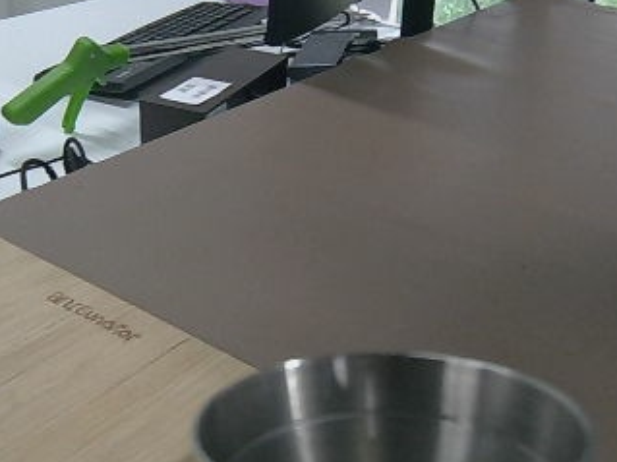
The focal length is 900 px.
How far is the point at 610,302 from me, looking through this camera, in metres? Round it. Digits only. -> 0.59
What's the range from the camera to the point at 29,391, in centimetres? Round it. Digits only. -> 45
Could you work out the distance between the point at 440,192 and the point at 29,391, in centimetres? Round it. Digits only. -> 39
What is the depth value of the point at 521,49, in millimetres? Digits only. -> 1098
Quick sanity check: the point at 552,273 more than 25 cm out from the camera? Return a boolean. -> True
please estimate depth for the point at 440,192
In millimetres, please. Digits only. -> 728
